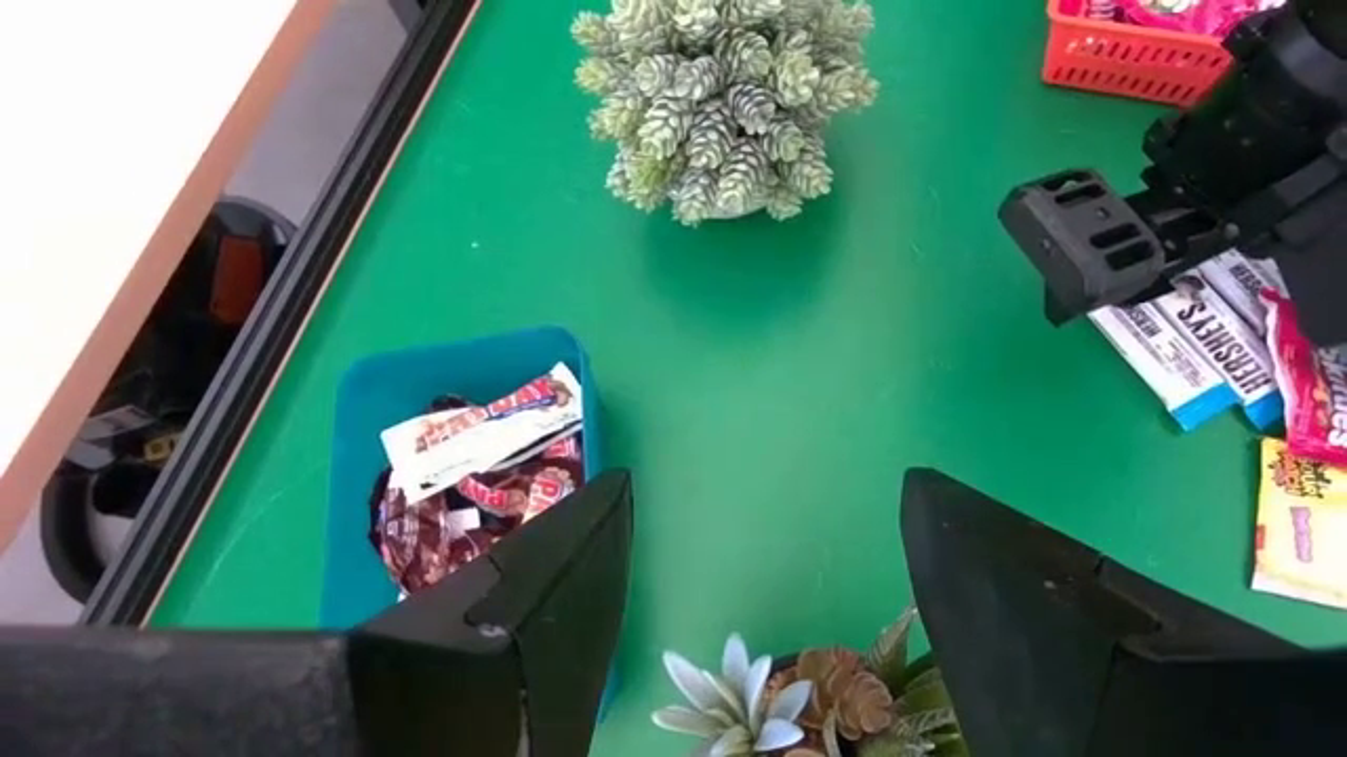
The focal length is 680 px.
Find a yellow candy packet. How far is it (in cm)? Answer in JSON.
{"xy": [1301, 490], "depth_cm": 31.7}
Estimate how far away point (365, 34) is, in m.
0.55
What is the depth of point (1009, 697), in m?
0.07
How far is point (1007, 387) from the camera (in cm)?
35.8
